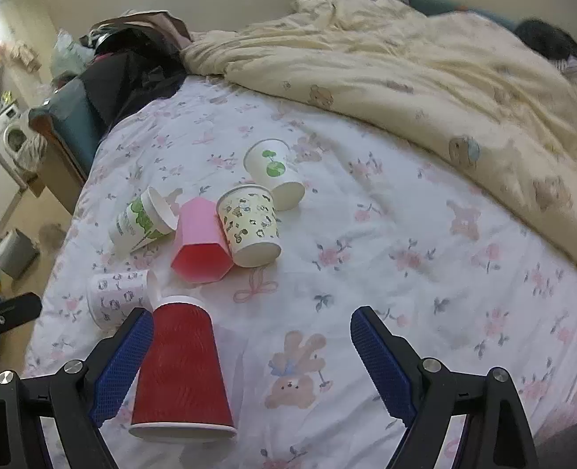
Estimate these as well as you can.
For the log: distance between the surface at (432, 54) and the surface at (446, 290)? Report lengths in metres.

About 0.614 m

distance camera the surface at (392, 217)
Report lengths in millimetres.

About 321 mm

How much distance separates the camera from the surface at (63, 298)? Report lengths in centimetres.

About 28.4 cm

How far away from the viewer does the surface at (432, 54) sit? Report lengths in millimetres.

About 512 mm

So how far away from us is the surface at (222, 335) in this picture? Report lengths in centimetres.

About 25.9 cm

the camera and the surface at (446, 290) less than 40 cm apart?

Yes

